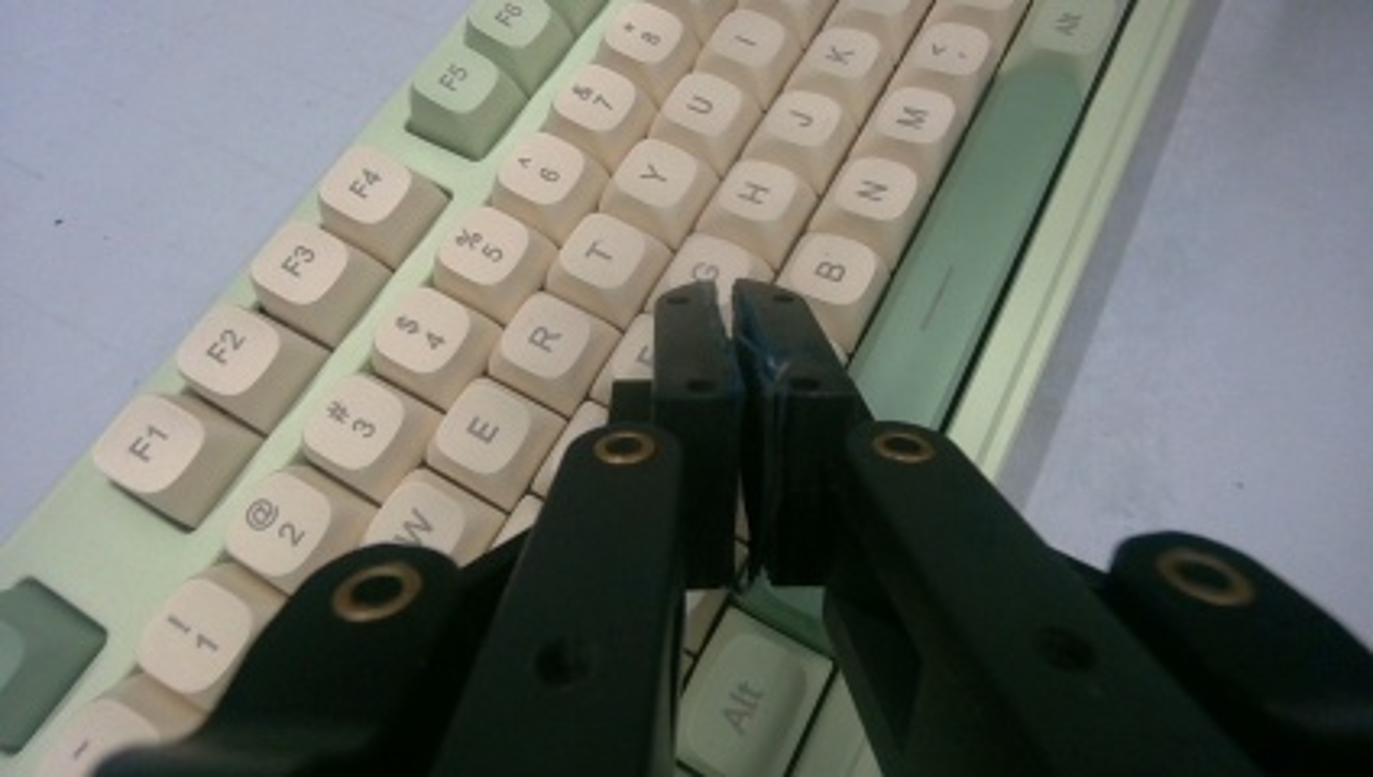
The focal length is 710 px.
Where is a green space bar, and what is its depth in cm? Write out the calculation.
Position in the image: (956, 257)
Opposite edges: (943, 181), (1034, 222)
Size in pixels = √((1034 - 943)² + (222 - 181)²) = 100 px
Physical size ≈ 1.8 cm
Distance from the camera = focal length · physical size / size in pixels = 710 · 1.8 / 100 = 12.8 cm
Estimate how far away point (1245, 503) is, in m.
0.127
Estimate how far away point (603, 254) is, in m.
0.126
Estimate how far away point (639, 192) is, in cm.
13.0
